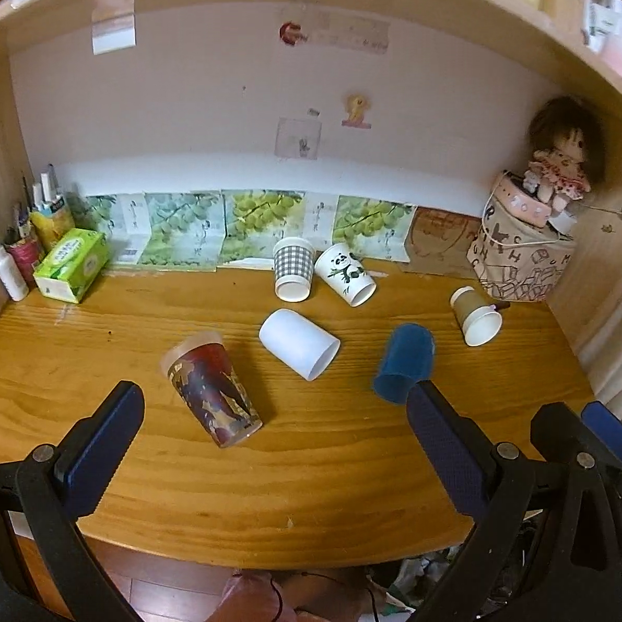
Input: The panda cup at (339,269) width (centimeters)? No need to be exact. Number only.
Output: 6
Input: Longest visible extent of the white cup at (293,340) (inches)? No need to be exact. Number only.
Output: 4
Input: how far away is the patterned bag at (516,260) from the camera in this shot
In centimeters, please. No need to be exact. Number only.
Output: 45
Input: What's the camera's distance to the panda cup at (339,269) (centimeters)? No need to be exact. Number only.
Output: 48
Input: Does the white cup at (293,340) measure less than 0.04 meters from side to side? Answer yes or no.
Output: No.
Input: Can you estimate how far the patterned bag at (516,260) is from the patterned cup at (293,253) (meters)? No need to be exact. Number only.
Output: 0.41
